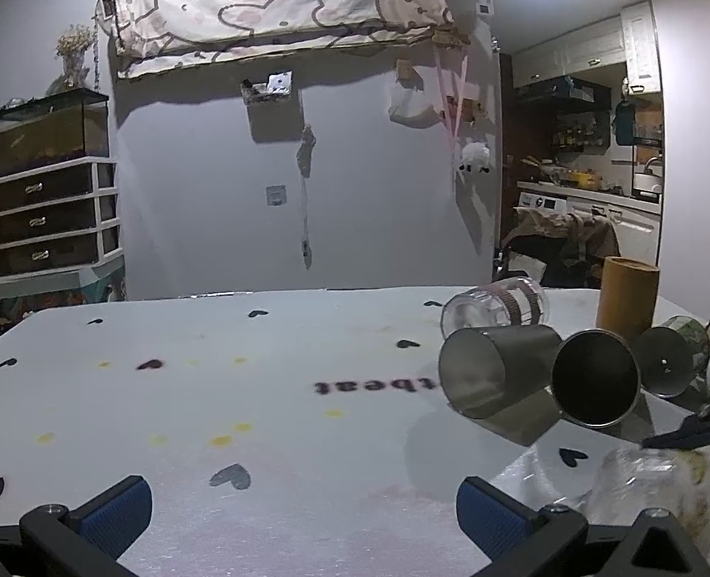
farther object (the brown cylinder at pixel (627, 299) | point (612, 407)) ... brown cylinder at pixel (627, 299)
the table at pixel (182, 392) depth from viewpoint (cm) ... 40.3
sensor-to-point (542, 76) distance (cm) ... 284.7
